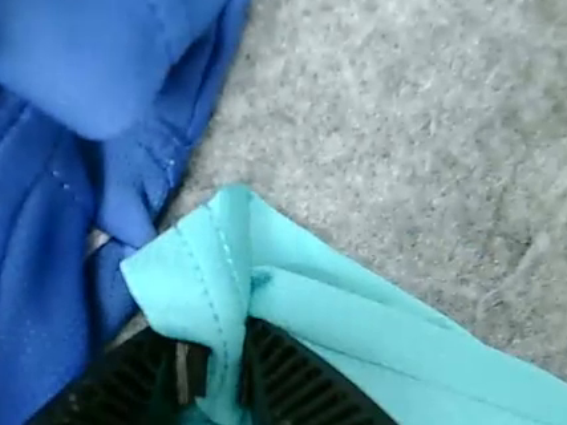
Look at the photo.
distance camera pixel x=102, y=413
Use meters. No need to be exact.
About 0.09 meters
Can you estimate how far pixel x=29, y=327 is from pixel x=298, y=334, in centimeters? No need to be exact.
About 5 centimeters
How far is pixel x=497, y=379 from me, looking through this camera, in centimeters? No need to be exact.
About 14 centimeters
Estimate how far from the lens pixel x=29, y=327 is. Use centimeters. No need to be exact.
About 10 centimeters
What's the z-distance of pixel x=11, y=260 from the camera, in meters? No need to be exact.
About 0.10 meters
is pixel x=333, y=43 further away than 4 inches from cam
Yes
